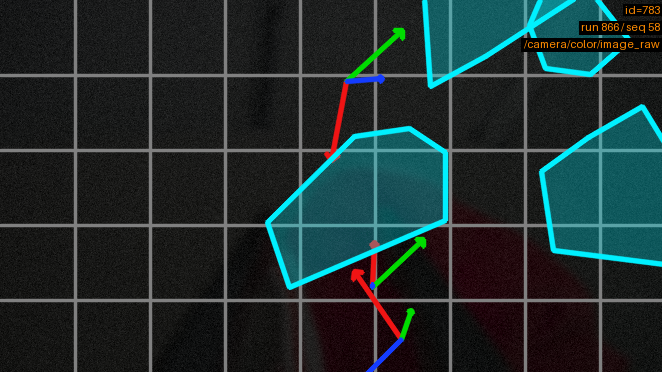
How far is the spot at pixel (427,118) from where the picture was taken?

Around 908 mm.

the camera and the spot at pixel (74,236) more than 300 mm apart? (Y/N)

N.

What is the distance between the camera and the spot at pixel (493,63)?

Around 868 mm.

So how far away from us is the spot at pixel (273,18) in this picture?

Around 509 mm.

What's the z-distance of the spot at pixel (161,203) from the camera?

Around 203 mm.

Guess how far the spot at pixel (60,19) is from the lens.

Around 345 mm.

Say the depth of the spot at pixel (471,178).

Around 402 mm.

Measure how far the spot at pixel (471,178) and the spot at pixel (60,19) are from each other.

Around 661 mm.

